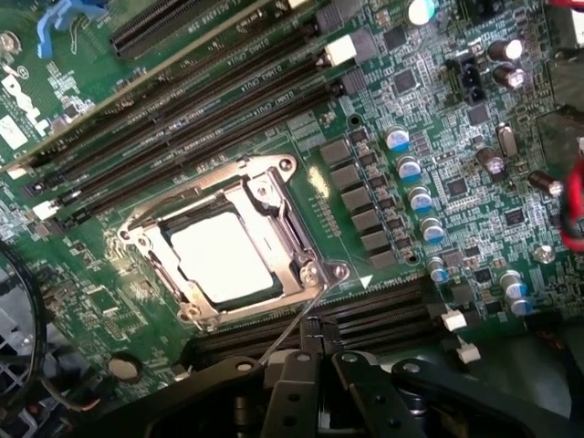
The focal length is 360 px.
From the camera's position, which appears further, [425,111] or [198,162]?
[198,162]

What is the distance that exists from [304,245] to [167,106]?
0.082 meters

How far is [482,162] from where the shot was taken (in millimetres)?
128

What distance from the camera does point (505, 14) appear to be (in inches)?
4.44

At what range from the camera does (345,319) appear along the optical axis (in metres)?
0.176

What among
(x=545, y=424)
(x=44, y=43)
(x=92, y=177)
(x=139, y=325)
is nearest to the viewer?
(x=545, y=424)

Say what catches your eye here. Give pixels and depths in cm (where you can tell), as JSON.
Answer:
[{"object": "cpu", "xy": [223, 259], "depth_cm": 16.8}, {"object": "thin wire lever", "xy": [285, 335]}, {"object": "green motherboard", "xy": [438, 174], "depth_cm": 14.0}]

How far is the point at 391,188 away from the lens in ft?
0.479

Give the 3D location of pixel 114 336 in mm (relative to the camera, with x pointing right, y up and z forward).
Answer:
(-111, -71, 223)

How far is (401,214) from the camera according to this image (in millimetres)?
150

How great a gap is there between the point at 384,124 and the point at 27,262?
0.690 ft

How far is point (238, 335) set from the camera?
19.5 centimetres

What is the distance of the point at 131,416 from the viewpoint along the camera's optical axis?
78 mm

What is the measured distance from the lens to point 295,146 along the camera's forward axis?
0.145m

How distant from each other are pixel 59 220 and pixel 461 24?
190mm

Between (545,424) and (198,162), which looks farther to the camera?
(198,162)

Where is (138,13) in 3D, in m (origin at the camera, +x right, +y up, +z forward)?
(-0.058, 0.079, 0.133)

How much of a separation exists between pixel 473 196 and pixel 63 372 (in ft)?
1.023
